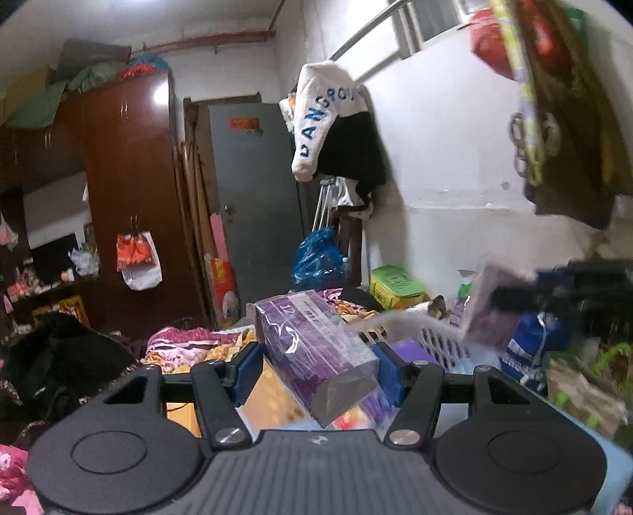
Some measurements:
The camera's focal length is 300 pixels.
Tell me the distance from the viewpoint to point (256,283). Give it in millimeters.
2761 millimeters
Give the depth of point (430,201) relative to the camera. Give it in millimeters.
1137 millimeters
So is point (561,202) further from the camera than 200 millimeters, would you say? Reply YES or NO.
YES
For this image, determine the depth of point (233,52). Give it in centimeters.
230.3 centimeters
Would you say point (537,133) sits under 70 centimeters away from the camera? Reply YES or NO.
YES
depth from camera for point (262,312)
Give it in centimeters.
14.6 centimeters
